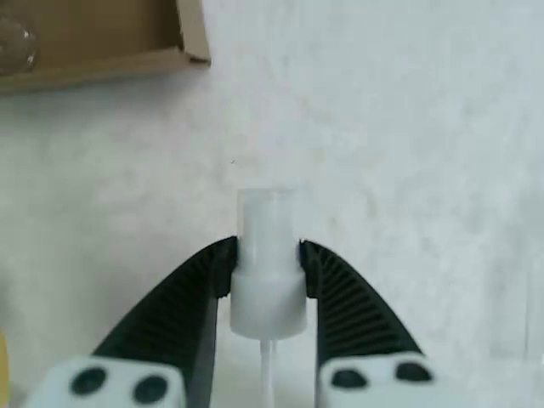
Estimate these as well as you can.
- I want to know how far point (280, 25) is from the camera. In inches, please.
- It's roughly 8.3 in from the lens.
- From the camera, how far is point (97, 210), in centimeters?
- Looks like 24.9 cm.
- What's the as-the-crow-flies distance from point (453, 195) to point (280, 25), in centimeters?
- My estimate is 14.0 cm.
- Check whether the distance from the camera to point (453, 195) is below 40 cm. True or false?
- True.
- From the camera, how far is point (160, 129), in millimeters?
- Approximately 234 mm.
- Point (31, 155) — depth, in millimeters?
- It's 243 mm away.
